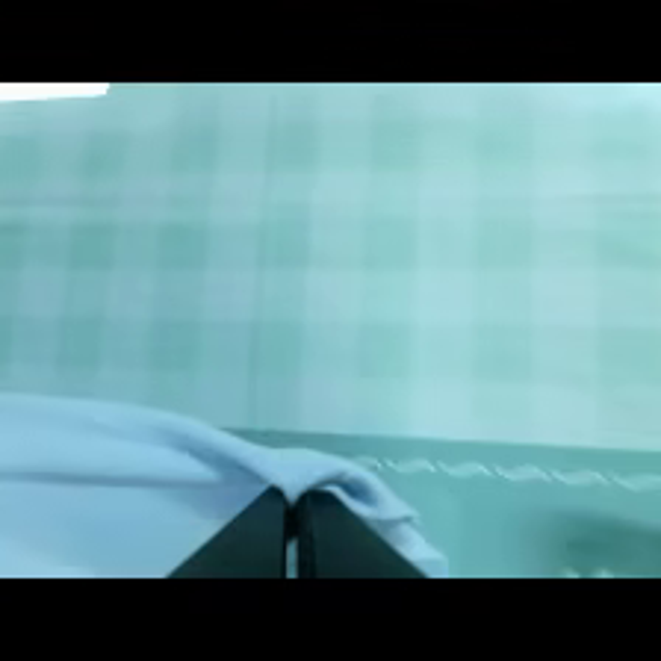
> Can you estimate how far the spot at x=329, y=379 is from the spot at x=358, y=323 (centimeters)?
4.6
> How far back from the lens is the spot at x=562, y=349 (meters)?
0.454
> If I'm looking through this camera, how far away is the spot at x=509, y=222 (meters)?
0.478
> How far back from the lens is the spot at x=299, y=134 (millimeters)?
527
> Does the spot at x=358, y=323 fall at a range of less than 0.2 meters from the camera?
no
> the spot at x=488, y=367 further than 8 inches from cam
yes
